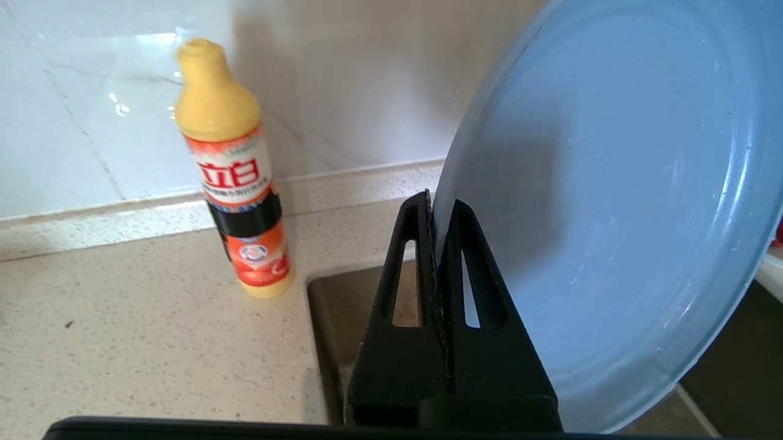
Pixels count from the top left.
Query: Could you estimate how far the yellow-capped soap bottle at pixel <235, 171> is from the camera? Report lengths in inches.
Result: 12.5
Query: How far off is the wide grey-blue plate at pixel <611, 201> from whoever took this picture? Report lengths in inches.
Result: 7.2
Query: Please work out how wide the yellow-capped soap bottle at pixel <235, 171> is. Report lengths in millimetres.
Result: 58
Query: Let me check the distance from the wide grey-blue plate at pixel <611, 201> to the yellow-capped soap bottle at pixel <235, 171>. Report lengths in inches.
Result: 10.4
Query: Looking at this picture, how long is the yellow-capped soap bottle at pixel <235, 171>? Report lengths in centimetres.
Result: 23.8
